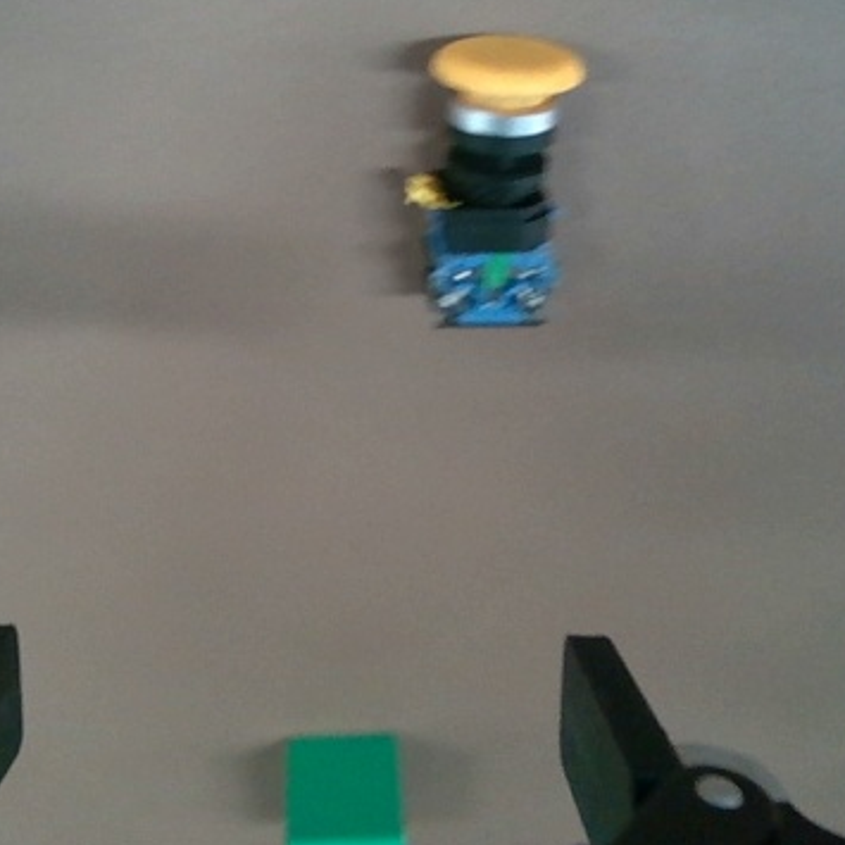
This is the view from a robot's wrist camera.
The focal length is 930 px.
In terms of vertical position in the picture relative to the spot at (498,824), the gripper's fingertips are further up.
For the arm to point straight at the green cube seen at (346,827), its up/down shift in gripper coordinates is 0.16 m down.
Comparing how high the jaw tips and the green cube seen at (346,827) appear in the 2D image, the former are higher.
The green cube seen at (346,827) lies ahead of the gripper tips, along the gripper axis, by 0.20 m.
